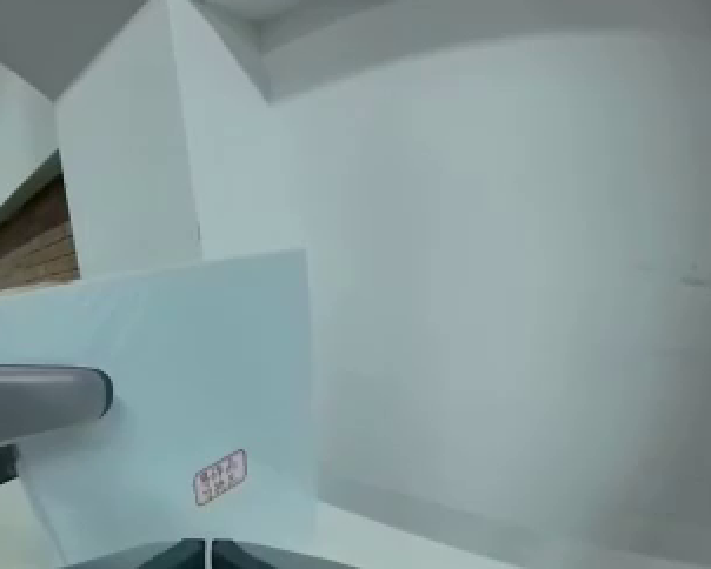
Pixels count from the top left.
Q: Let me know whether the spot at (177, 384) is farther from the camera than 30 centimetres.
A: No.
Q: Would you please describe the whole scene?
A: A pale blue panel stands on the left, with a rounded grey object in front of it and a small outlined label with handwriting near its lower part. Plain pale walls fill most of the view, and a brown, wood-like surface shows at the far left. The dark tips of the gripper are visible at the bottom edge.
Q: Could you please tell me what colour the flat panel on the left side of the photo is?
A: The flat panel is pale blue.
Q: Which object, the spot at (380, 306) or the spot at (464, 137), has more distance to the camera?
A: The spot at (380, 306).
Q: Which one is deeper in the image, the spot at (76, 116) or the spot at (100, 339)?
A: The spot at (76, 116).
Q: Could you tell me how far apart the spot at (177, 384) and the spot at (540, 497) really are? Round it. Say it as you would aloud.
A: Fifty-seven centimetres.
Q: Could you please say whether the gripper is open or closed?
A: It looks closed, or nearly so.
